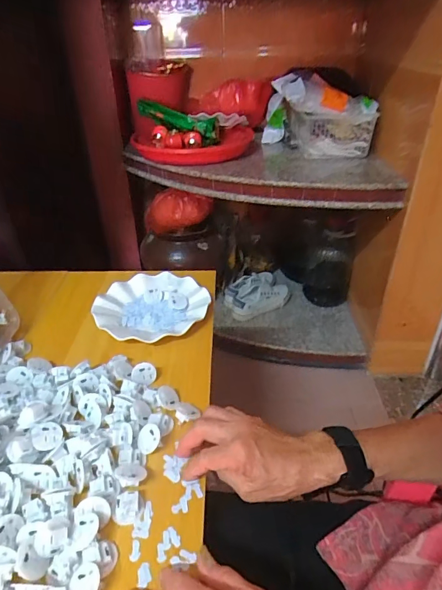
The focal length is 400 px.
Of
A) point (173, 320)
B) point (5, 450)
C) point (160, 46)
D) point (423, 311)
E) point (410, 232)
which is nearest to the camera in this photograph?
point (5, 450)

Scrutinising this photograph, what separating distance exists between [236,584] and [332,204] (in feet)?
2.69

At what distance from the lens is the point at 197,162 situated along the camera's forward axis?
3.492ft

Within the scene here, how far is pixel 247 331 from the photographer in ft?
4.33

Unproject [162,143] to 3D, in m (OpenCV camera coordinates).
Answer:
(-0.167, -0.429, 1.130)

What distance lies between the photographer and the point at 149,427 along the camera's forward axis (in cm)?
45.8

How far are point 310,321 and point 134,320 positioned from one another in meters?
0.82

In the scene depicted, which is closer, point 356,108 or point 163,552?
point 163,552

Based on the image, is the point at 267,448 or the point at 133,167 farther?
the point at 133,167

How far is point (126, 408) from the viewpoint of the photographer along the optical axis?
485 millimetres

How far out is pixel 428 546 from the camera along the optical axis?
329 mm

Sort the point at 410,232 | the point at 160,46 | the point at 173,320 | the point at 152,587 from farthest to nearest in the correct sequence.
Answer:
the point at 160,46
the point at 410,232
the point at 173,320
the point at 152,587

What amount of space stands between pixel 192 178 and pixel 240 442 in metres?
0.82

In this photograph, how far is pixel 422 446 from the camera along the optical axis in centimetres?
39.1

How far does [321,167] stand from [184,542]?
0.96 m

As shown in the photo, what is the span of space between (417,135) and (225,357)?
32.89 inches

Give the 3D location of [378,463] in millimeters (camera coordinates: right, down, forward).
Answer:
(154, 165, 391)

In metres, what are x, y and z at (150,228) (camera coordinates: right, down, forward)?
(-0.233, -0.220, 1.327)

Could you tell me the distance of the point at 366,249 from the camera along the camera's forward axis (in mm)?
1208

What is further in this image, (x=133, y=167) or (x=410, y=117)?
(x=133, y=167)

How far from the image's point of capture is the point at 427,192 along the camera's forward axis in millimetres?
890

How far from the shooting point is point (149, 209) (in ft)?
4.31

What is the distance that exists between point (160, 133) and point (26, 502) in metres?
1.00
